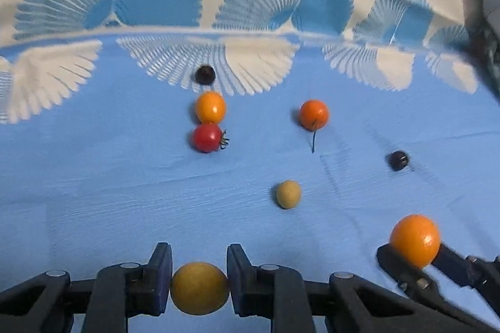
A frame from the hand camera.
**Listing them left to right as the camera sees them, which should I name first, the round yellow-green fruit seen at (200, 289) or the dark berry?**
the round yellow-green fruit

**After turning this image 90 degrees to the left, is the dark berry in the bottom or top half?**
top

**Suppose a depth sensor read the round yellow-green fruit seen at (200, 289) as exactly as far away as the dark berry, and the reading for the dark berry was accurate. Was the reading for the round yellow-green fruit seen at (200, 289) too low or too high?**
too high

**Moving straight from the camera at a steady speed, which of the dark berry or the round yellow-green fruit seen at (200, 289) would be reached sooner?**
the round yellow-green fruit

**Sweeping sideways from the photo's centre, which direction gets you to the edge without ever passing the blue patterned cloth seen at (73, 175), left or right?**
right

